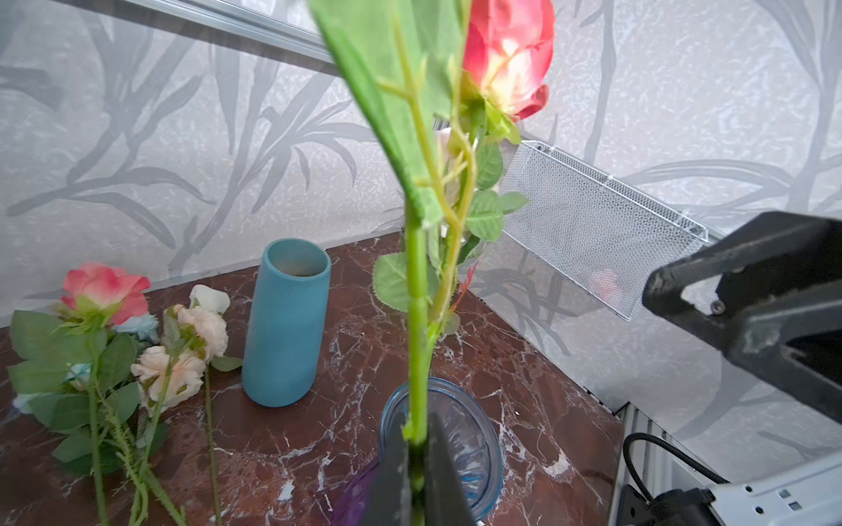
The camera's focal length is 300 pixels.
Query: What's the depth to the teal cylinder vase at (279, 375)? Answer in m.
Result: Around 0.374 metres.
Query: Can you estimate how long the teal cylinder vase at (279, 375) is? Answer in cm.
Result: I'd put the teal cylinder vase at (279, 375) at 21.9 centimetres.
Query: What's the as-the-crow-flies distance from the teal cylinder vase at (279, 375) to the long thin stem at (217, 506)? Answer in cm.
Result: About 13.1 centimetres apart.
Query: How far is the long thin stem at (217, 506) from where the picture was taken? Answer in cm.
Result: I'd say 31.4 centimetres.
